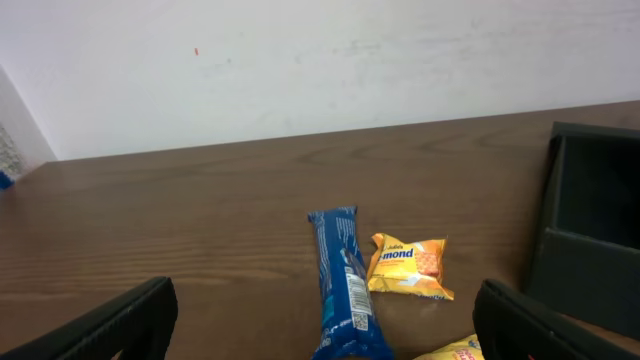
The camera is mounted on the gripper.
fingertips to the small yellow almond packet seen at (405, 266), forward component along the approach axis only?
Answer: Approx. 14.7 centimeters
Compared with the jaws, is the small yellow almond packet seen at (405, 266) on the left or the right?
Answer: Right
